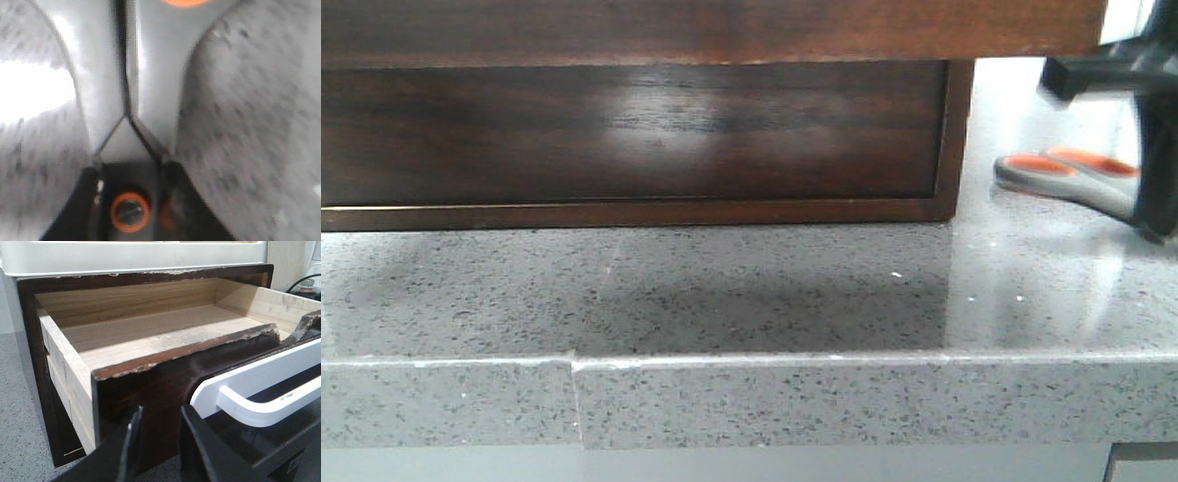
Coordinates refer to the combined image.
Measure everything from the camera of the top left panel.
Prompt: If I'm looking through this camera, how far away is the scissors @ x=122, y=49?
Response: 11.1 centimeters

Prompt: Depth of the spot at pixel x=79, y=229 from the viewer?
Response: 8.5 centimeters

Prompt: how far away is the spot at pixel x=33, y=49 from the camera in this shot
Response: 13.3 centimeters

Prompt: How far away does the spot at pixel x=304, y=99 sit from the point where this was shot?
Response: 14.4 centimeters

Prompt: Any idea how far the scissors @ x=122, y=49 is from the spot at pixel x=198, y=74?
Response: 3.5 centimeters

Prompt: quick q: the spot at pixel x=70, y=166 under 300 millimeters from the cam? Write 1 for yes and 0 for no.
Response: 1

